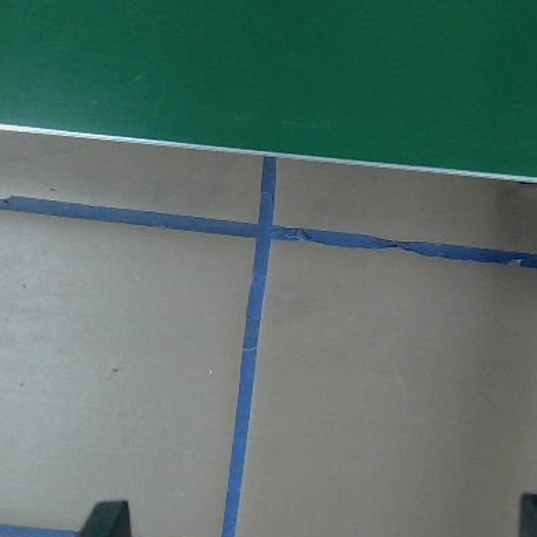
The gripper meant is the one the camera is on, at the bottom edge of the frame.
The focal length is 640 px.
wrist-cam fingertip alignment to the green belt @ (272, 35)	Left by 13 mm, up by 176 mm
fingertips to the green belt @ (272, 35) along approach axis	210 mm
